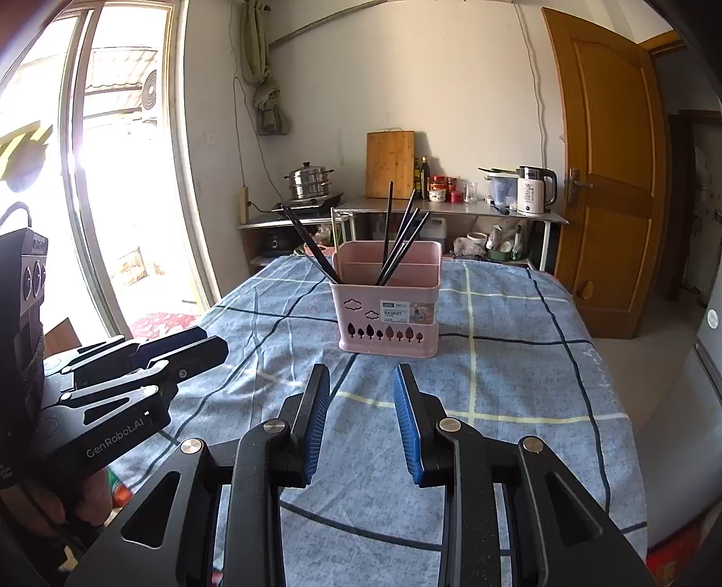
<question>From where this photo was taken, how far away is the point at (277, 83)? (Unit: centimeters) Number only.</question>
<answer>148</answer>
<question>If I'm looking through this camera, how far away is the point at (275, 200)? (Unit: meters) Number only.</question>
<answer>1.86</answer>
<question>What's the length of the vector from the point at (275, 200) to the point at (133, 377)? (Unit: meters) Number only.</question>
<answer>1.99</answer>
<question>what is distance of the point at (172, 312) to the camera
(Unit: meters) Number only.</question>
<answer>2.09</answer>
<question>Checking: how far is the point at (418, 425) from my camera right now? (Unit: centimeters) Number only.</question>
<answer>8</answer>
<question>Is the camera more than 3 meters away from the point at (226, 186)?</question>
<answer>Nope</answer>
